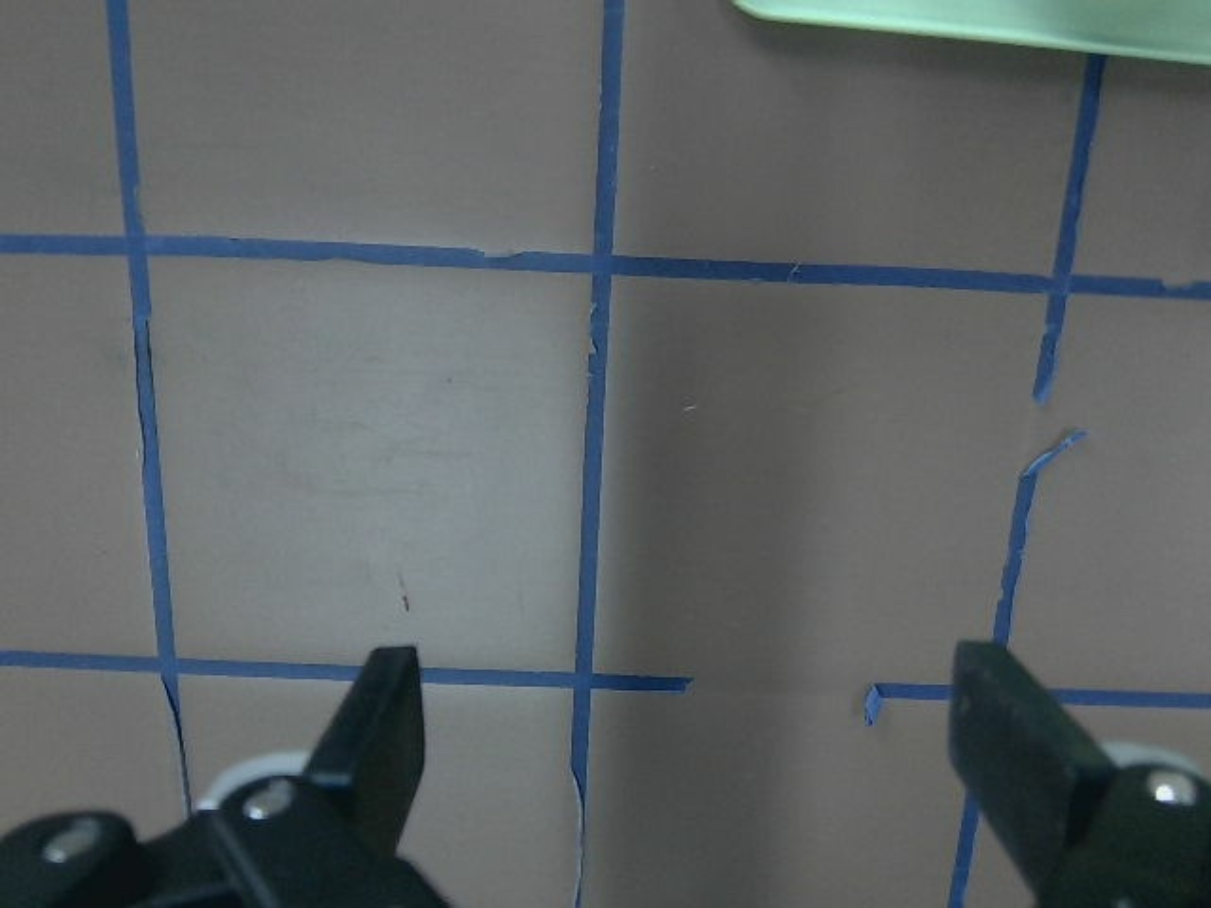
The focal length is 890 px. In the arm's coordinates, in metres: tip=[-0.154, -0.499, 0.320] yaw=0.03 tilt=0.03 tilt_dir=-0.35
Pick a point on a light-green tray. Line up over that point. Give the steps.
Light-green tray: at (1162, 29)
Spot straight below the gripper: (638, 393)
Offset right in the image ≈ 0.258 m
Offset up in the image ≈ 0.176 m
Image right, in the arm's axes = (cos(yaw), sin(yaw)) = (cos(0.03), sin(0.03)) = (1.000, 0.030)
Image up, in the arm's axes = (-sin(yaw), cos(yaw)) = (-0.030, 1.000)
Move = offset right × image right + offset up × image up = 0.258 × (1.000, 0.030) + 0.176 × (-0.030, 1.000) = (0.253, 0.184) m
Target = tip + move = (-0.154, -0.499) + (0.253, 0.184) = (0.099, -0.315) m
Length of the move = √(0.253² + 0.184²) = 0.313 m
Lined up to begin with (within 0.02 m)? 0.313 ≥ 0.02, so no
